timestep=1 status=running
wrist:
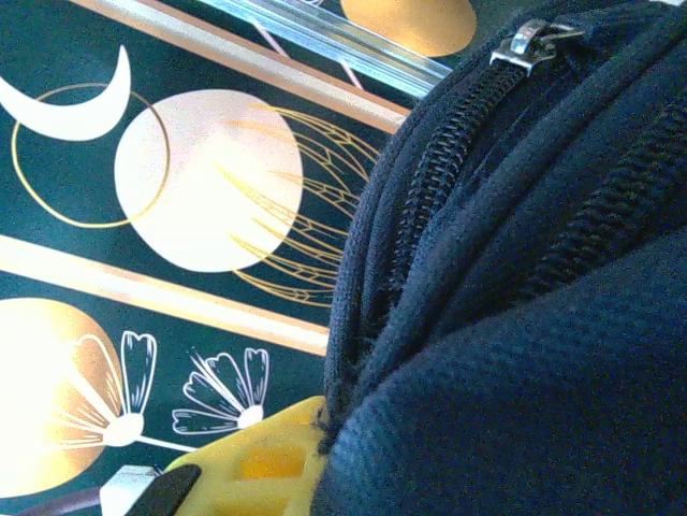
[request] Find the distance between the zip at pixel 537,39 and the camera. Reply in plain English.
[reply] 11 cm from the camera.
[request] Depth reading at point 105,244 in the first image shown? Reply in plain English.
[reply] I'd estimate 55 cm.
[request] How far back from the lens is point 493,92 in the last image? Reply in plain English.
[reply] 10 cm from the camera.
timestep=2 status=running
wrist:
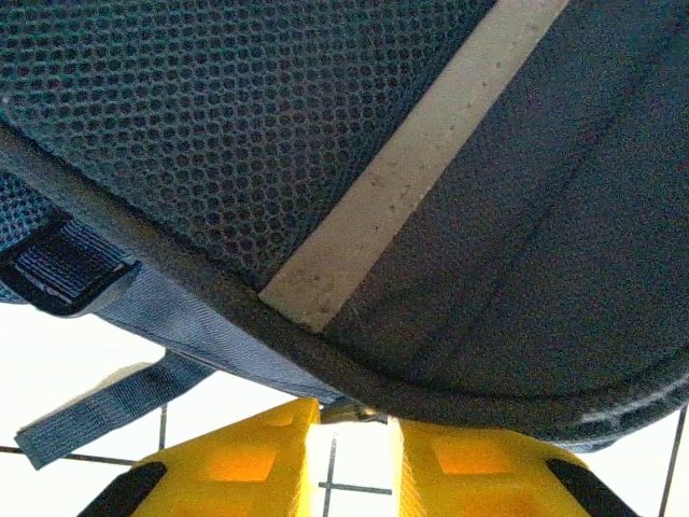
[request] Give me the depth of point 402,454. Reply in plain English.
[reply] Its depth is about 7 cm.
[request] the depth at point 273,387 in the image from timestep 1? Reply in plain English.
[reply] The depth is 62 cm.
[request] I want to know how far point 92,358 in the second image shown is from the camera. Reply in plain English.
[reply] Estimated at 24 cm.
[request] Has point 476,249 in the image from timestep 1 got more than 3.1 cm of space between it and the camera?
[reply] yes
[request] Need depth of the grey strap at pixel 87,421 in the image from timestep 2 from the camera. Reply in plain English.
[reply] Around 24 cm.
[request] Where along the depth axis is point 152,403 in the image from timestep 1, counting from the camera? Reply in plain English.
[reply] 58 cm from the camera.
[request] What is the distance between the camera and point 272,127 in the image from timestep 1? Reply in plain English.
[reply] It's 60 cm away.
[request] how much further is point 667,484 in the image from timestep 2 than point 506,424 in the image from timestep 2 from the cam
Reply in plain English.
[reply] Approximately 18 cm.
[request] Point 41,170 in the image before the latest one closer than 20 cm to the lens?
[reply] no
